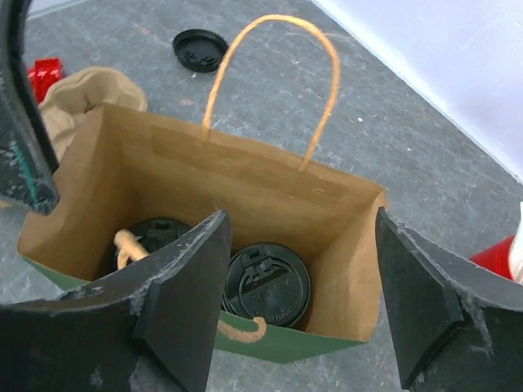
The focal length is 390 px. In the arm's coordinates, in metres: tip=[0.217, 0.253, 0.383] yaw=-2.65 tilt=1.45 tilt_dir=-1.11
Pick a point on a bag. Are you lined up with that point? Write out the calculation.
Bag: pixel (149, 165)
Where the gripper would land, going straight down: (235, 349)
Offset right in the image ≈ -0.094 m
Offset up in the image ≈ 0.109 m
Image right, in the arm's axes = (cos(yaw), sin(yaw)) = (cos(-2.65), sin(-2.65)) = (-0.882, -0.472)
Image up, in the arm's axes = (-sin(yaw), cos(yaw)) = (0.472, -0.882)
Move = offset right × image right + offset up × image up = -0.094 × (-0.882, -0.472) + 0.109 × (0.472, -0.882) = (0.134, -0.052) m
Goal = tip + move = (0.217, 0.253) + (0.134, -0.052) = (0.351, 0.201) m
Distance to move = √(0.134² + (-0.052)²) = 0.144 m
Lined up (within 0.02 m)? 0.144 ≥ 0.02, so no
